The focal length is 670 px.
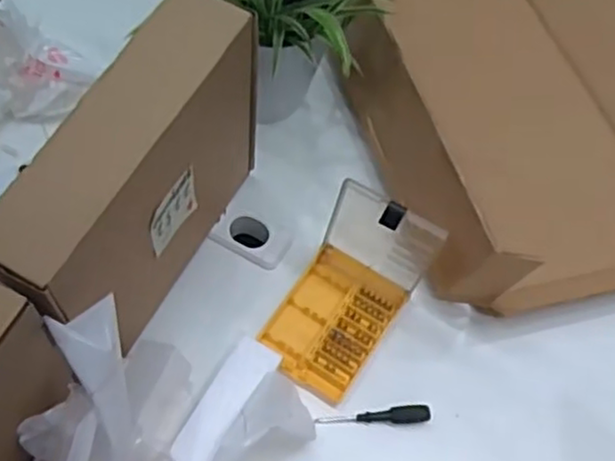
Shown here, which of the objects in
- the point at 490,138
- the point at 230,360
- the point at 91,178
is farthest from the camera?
the point at 490,138

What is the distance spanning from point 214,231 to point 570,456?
1.443ft

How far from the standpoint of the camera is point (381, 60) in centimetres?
82.3

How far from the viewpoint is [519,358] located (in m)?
0.781

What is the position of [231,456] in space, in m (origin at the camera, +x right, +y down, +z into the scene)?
(-0.075, 0.221, 0.645)

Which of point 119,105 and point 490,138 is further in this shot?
point 490,138

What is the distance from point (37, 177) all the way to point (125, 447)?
9.90 inches

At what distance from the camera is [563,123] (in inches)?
36.41

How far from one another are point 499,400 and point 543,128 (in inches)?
14.08

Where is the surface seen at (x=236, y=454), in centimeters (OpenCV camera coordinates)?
(-7.1, 21.9, 64.7)

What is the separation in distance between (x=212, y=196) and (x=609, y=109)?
0.521m

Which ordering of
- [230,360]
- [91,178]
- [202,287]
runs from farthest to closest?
[202,287]
[230,360]
[91,178]

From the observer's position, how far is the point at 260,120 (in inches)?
34.62

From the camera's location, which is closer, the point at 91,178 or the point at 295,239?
the point at 91,178

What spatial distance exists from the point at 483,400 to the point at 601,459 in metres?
0.120

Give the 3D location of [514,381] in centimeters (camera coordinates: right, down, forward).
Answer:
(21.3, 16.2, 76.9)

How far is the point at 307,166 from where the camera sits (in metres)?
0.872

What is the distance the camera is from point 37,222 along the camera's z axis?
48.8 cm

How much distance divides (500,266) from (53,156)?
0.442m

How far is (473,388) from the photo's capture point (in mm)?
759

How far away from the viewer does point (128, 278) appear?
2.046 ft

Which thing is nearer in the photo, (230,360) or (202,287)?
(230,360)

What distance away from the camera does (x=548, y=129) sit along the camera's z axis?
3.014 feet
